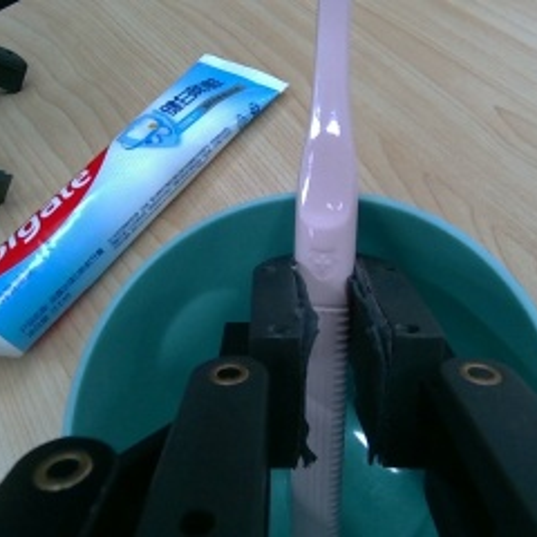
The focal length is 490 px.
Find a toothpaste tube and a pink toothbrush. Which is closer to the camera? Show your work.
Toothpaste tube: at (43, 267), depth: about 19.8 cm
Pink toothbrush: at (325, 200), depth: about 9.2 cm
Comparison: 9.2 < 19.8
Closer to the camera: pink toothbrush
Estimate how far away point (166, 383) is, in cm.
11.3
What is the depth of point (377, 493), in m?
0.164
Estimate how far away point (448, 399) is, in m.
0.067
